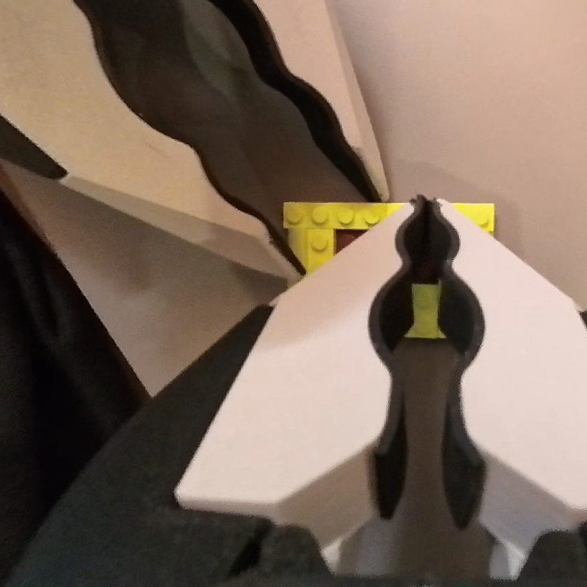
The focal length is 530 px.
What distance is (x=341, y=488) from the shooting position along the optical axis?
0.070 meters

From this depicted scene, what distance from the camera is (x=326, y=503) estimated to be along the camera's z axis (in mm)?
70

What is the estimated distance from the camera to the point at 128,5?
187mm

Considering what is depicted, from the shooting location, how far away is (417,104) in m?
0.154

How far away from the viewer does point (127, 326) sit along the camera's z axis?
200mm

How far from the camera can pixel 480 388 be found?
0.076m

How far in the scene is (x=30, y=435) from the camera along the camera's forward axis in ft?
0.649

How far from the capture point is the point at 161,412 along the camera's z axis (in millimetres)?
84
